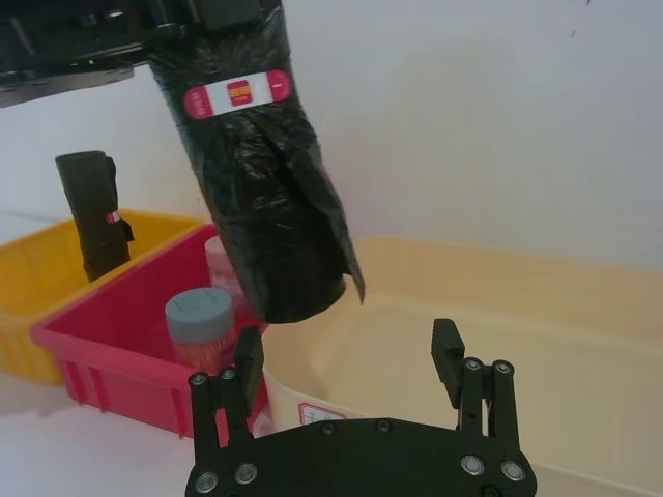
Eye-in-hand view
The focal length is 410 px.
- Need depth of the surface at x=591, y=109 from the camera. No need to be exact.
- The z-distance from the camera to the surface at x=591, y=109 is 38 cm.
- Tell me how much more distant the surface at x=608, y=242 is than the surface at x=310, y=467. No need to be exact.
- Subtracting the depth of the surface at x=310, y=467 from that of the surface at x=608, y=242 gives 32 cm.
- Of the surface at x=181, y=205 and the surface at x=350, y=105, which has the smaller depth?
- Of the two, the surface at x=181, y=205 and the surface at x=350, y=105, the one nearest the camera is the surface at x=350, y=105.
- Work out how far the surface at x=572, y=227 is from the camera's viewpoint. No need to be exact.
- The depth of the surface at x=572, y=227 is 43 cm.
